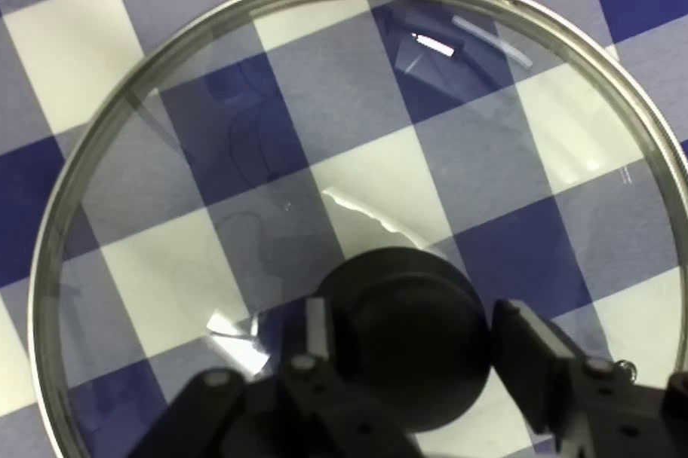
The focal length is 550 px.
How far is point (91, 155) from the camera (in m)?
0.20
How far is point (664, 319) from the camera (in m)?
0.21
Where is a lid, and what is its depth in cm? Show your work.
Pixel: (327, 130)
Endpoints: (33, 275), (678, 148)
Size in pixels = sqrt((678 - 33)**2 + (275 - 148)**2) = 657 px
Physical size ~ 23.3 cm
Distance from the camera = focal length * physical size / size in pixels = 550 * 23.3 / 657 = 19.5 cm
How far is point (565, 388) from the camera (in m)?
0.12
